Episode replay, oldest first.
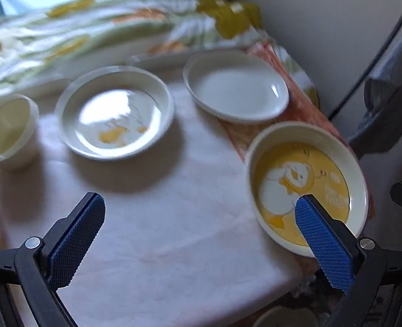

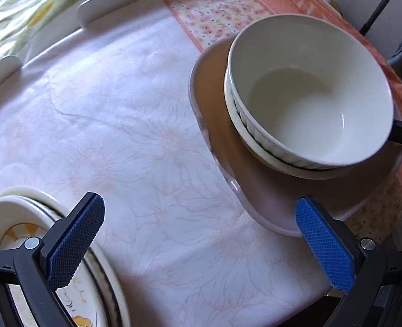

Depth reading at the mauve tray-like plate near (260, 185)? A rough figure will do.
The camera sees the mauve tray-like plate near (260, 185) at a depth of 14 centimeters.
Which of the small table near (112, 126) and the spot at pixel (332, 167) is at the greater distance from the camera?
Of the small table near (112, 126) and the spot at pixel (332, 167), the camera is farther from the small table near (112, 126).
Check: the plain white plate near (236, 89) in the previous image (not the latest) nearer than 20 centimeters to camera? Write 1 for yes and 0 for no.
0
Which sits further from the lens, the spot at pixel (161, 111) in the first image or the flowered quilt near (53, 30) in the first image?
Between the flowered quilt near (53, 30) in the first image and the spot at pixel (161, 111) in the first image, the object deeper in the scene is the flowered quilt near (53, 30) in the first image.
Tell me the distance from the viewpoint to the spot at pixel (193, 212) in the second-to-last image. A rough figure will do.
In camera coordinates, the spot at pixel (193, 212) in the second-to-last image has a depth of 27 centimeters.
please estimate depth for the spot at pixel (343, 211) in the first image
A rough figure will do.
Measured from the camera, the spot at pixel (343, 211) in the first image is 28 centimeters away.
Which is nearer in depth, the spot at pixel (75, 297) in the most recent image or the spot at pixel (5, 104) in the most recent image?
When the spot at pixel (75, 297) in the most recent image and the spot at pixel (5, 104) in the most recent image are compared by distance to the camera, the closer is the spot at pixel (75, 297) in the most recent image.
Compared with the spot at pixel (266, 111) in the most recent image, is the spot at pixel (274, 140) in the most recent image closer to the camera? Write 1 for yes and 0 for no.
1
